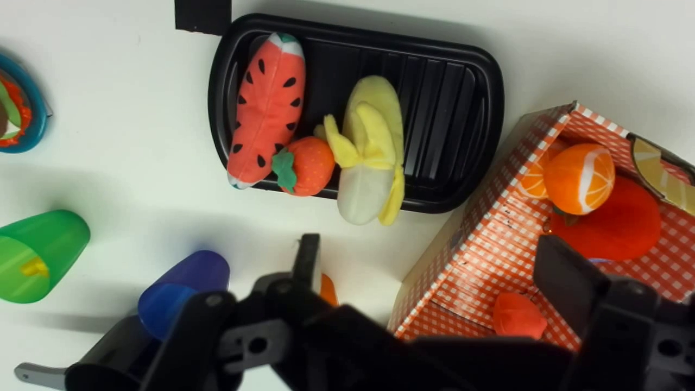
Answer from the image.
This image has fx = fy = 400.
The distance of the banana plushie seen at (367,147) from the black plate seen at (442,74) is about 4.2 inches.
The direct distance between the orange plushie seen at (580,171) and the watermelon plushie seen at (271,90) works out to 9.6 inches.
The actual length of the watermelon plushie seen at (271,90) is close to 5.1 inches.
